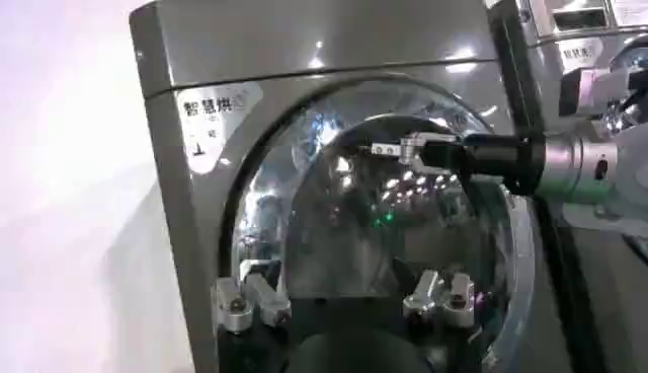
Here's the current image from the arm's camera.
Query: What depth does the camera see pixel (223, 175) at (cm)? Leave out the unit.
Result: 47.6
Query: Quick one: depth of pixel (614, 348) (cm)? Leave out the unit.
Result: 63.9
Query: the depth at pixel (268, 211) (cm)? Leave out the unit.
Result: 48.1
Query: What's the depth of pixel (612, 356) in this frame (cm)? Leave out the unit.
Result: 63.8
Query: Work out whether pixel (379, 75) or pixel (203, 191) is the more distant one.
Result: pixel (379, 75)
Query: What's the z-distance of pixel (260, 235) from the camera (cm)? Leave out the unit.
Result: 47.4
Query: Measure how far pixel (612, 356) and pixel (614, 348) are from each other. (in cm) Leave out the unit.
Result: 1.6
